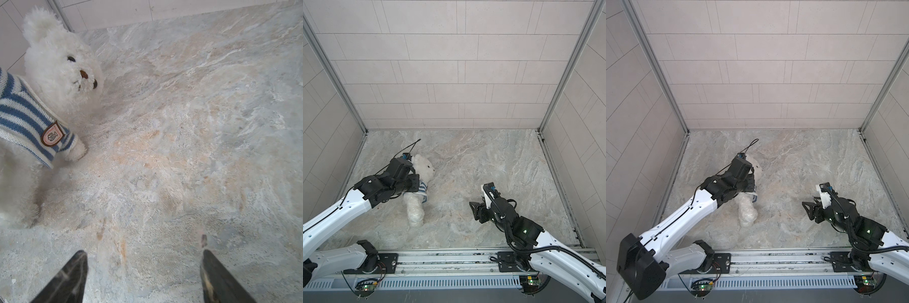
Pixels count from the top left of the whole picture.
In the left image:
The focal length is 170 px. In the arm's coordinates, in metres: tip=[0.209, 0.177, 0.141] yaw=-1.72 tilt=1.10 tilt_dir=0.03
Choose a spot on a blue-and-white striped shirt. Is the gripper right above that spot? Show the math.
Blue-and-white striped shirt: at (16, 110)
Where the gripper would land: (175, 274)
Offset right in the image ≈ -0.169 m
Offset up in the image ≈ 0.173 m
Image right, in the arm's axes = (cos(yaw), sin(yaw)) = (cos(-1.72), sin(-1.72)) = (-0.149, -0.989)
Image up, in the arm's axes = (-sin(yaw), cos(yaw)) = (0.989, -0.149)
Move = offset right × image right + offset up × image up = -0.169 × (-0.149, -0.989) + 0.173 × (0.989, -0.149) = (0.196, 0.141) m
Goal = tip + move = (0.209, 0.177) + (0.196, 0.141) = (0.405, 0.318) m
Distance to move = √(0.196² + 0.141²) = 0.241 m
Lined up (within 0.02 m)? 0.241 ≥ 0.02, so no
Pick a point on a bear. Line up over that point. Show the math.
Bear: at (61, 71)
Where the gripper would land: (175, 274)
Offset right in the image ≈ -0.123 m
Offset up in the image ≈ 0.245 m
Image right, in the arm's axes = (cos(yaw), sin(yaw)) = (cos(-1.72), sin(-1.72)) = (-0.149, -0.989)
Image up, in the arm's axes = (-sin(yaw), cos(yaw)) = (0.989, -0.149)
Move = offset right × image right + offset up × image up = -0.123 × (-0.149, -0.989) + 0.245 × (0.989, -0.149) = (0.261, 0.085) m
Goal = tip + move = (0.209, 0.177) + (0.261, 0.085) = (0.470, 0.262) m
Distance to move = √(0.261² + 0.085²) = 0.274 m
Lined up already (within 0.02 m)? 0.274 ≥ 0.02, so no
